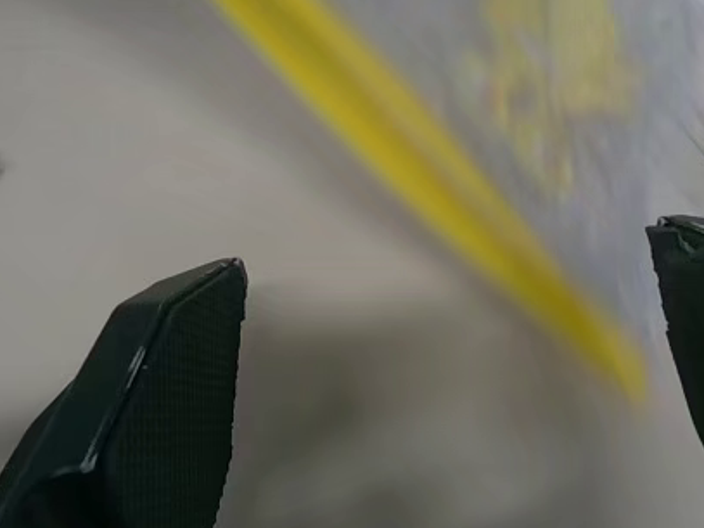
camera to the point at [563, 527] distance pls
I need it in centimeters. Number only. 12.4
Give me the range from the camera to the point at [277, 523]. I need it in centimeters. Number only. 10.8
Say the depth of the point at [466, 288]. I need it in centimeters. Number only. 14.6
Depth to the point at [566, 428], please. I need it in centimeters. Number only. 13.4
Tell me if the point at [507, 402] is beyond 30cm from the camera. No
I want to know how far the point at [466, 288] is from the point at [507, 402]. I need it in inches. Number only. 1.0
